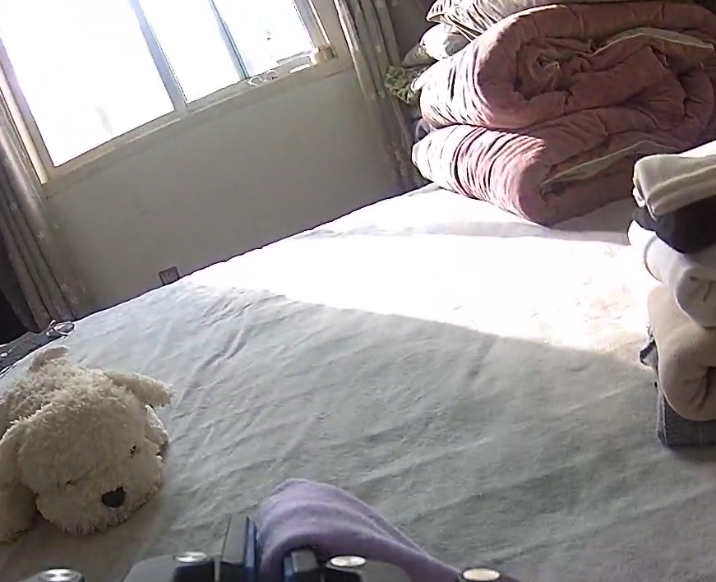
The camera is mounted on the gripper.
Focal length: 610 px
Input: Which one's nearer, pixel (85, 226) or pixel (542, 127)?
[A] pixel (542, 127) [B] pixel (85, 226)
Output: A
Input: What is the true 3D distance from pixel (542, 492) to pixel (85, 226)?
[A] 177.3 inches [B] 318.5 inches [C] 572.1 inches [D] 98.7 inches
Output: D
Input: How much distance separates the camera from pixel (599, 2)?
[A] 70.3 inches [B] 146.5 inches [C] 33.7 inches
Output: C
